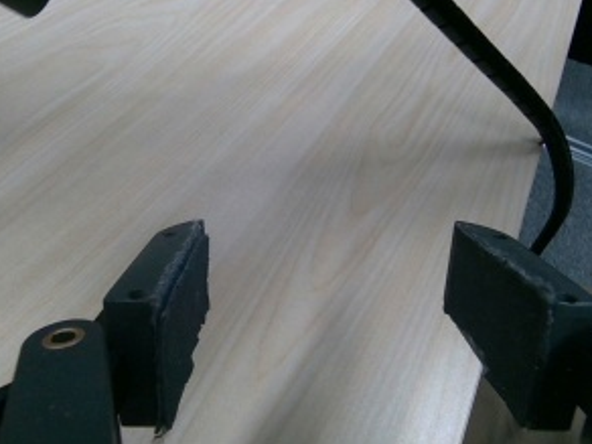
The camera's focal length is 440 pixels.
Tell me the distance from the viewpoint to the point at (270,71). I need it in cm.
Approximately 25.1 centimeters.
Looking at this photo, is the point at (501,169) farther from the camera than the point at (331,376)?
Yes
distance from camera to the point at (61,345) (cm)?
Depth: 6.4 centimeters.
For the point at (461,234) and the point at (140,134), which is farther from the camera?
Looks like the point at (140,134).
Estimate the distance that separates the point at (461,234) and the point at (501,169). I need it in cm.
Around 14.5 centimeters, point to point.
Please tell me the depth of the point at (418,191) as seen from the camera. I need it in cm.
Approximately 20.8 centimeters.
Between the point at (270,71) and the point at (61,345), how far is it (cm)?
~21.5 centimeters
